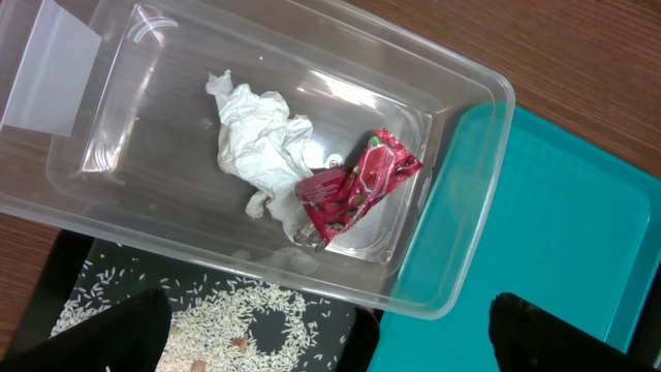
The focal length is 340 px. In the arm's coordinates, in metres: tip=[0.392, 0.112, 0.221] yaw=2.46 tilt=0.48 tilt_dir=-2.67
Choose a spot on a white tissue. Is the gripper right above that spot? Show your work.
White tissue: at (262, 138)
Where the gripper would land: (283, 221)
Gap right in the image ≈ -0.017 m
Gap up in the image ≈ 0.067 m
Image right, in the arm's axes = (cos(yaw), sin(yaw)) = (cos(2.46), sin(2.46)) = (-0.777, 0.630)
Image up, in the arm's axes = (-sin(yaw), cos(yaw)) = (-0.630, -0.777)
Move = gap right × image right + gap up × image up = -0.017 × (-0.777, 0.630) + 0.067 × (-0.630, -0.777) = (-0.029, -0.063) m
New position = tip + move = (0.392, 0.112) + (-0.029, -0.063) = (0.363, 0.049) m
Distance to move = √((-0.029)² + (-0.063)²) = 0.069 m
Lined up (within 0.02 m)? 0.069 ≥ 0.02, so no
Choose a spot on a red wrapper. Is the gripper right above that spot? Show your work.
Red wrapper: at (341, 192)
Where the gripper would land: (283, 221)
Gap right in the image ≈ 0.049 m
Gap up in the image ≈ 0.025 m
Image right, in the arm's axes = (cos(yaw), sin(yaw)) = (cos(2.46), sin(2.46)) = (-0.777, 0.630)
Image up, in the arm's axes = (-sin(yaw), cos(yaw)) = (-0.630, -0.777)
Move = gap right × image right + gap up × image up = 0.049 × (-0.777, 0.630) + 0.025 × (-0.630, -0.777) = (-0.054, 0.011) m
New position = tip + move = (0.392, 0.112) + (-0.054, 0.011) = (0.338, 0.123) m
Distance to move = √((-0.054)² + 0.011²) = 0.055 m
Lined up (within 0.02 m)? 0.055 ≥ 0.02, so no
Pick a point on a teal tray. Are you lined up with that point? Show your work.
Teal tray: at (568, 252)
Where the gripper would land: (283, 221)
Gap right in the image ≈ 0.329 m
Gap up in the image ≈ -0.046 m
Image right, in the arm's axes = (cos(yaw), sin(yaw)) = (cos(2.46), sin(2.46)) = (-0.777, 0.630)
Image up, in the arm's axes = (-sin(yaw), cos(yaw)) = (-0.630, -0.777)
Move = gap right × image right + gap up × image up = 0.329 × (-0.777, 0.630) + (-0.046) × (-0.630, -0.777) = (-0.227, 0.243) m
New position = tip + move = (0.392, 0.112) + (-0.227, 0.243) = (0.165, 0.355) m
Distance to move = √((-0.227)² + 0.243²) = 0.333 m
Lined up (within 0.02 m)? 0.333 ≥ 0.02, so no
